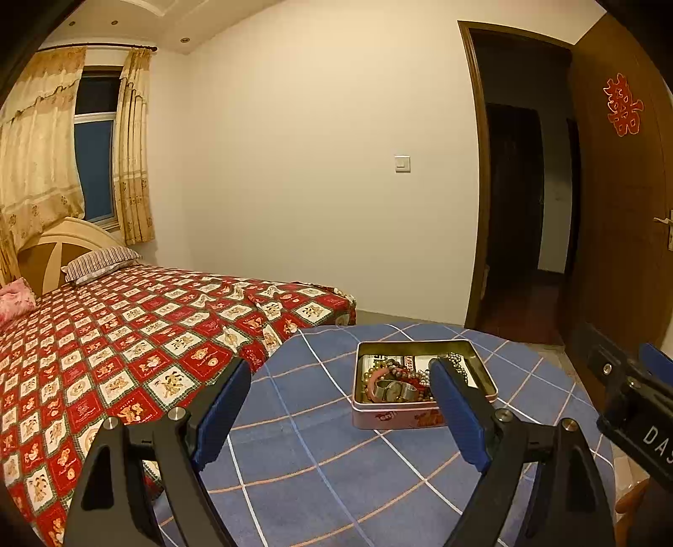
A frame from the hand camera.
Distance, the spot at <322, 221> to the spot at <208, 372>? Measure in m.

It comes to 1.34 metres.

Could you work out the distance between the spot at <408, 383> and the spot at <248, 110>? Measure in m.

Approximately 2.01 metres.

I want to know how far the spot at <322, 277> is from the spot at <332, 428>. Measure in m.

Straight line: 1.46 metres.

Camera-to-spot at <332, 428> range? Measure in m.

Roughly 0.31 metres from the viewpoint.

